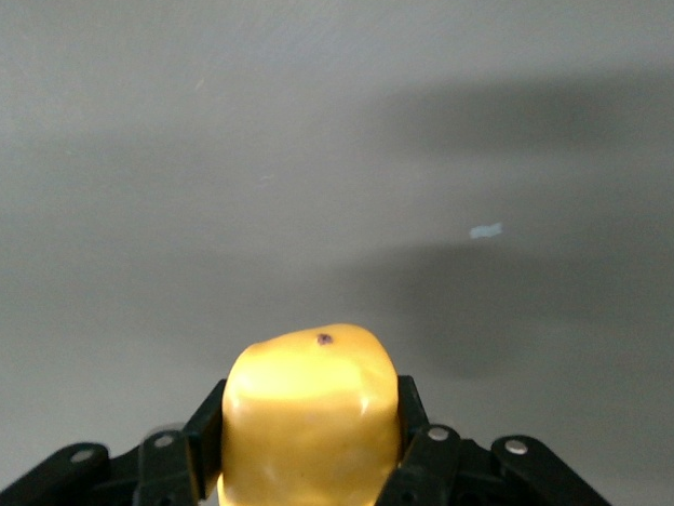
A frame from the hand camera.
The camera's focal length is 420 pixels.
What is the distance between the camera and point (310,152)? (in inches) 8.8 inches
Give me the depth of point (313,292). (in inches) 10.3 inches
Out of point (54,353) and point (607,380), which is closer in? point (607,380)
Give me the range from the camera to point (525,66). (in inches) 7.2 inches
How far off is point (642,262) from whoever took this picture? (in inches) 8.3 inches
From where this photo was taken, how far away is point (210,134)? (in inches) 9.1 inches
